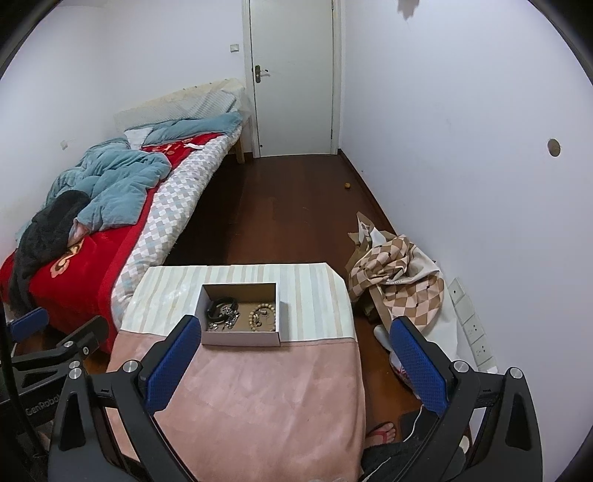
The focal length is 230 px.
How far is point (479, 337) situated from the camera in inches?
21.69

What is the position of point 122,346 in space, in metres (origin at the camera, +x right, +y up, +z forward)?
(-0.435, -0.238, 0.418)

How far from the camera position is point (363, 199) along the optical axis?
5.534ft

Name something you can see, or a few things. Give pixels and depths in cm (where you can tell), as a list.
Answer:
- beige bead bracelet (262, 316)
- open white cardboard box (241, 337): 41.4 cm
- black bracelet (221, 306)

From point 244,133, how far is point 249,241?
144.5 centimetres

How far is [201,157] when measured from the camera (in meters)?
1.204

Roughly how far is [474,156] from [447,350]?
2.225 feet

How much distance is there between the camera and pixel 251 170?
6.935ft

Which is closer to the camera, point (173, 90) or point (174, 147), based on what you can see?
point (174, 147)

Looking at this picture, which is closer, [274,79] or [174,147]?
[174,147]

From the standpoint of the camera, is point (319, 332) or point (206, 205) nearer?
point (319, 332)

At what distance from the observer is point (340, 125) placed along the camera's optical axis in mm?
2138

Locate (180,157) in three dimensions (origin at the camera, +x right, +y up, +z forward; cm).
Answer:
(-69.1, 56.9, 117.4)

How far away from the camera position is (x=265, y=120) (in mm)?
2063

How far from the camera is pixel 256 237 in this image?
1378 millimetres

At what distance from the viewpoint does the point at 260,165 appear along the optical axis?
2.205 meters

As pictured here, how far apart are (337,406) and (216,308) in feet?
1.141

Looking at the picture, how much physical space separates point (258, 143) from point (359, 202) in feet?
4.344
